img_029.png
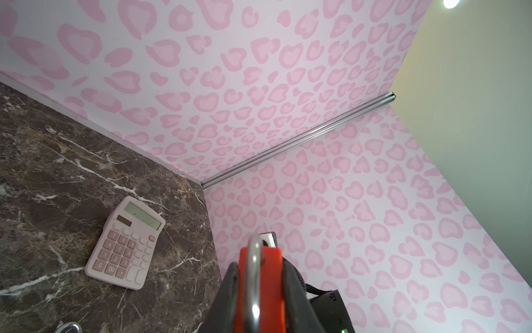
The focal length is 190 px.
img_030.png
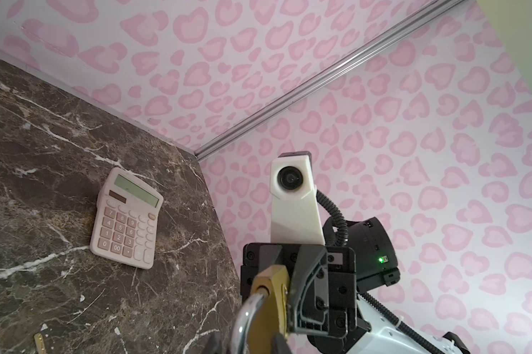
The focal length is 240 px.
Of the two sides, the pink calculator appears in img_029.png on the left.
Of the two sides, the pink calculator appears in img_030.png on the left.
